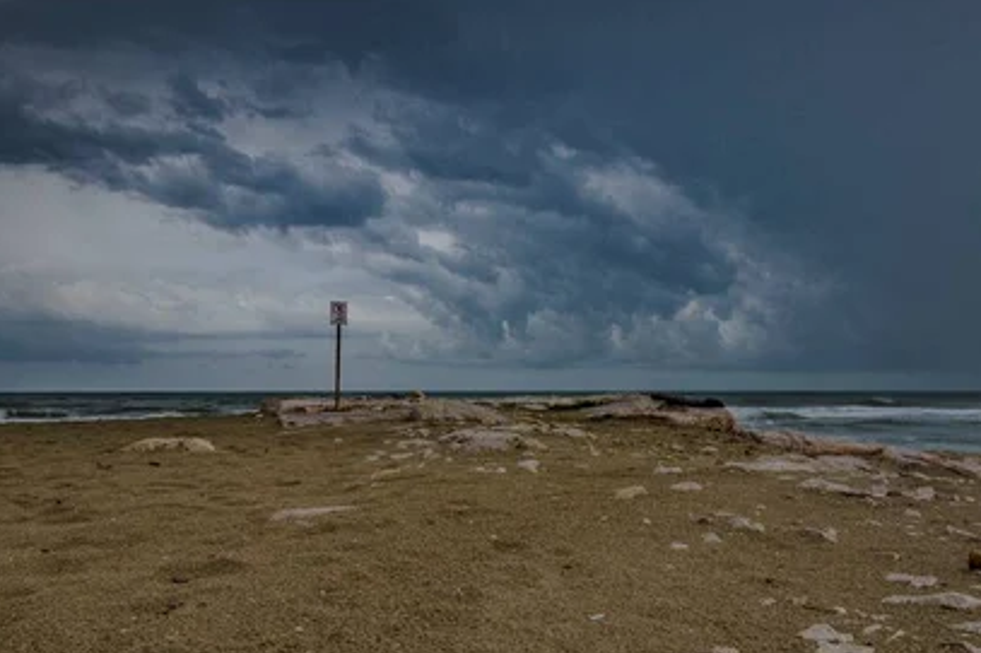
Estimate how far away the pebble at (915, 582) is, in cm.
446.5
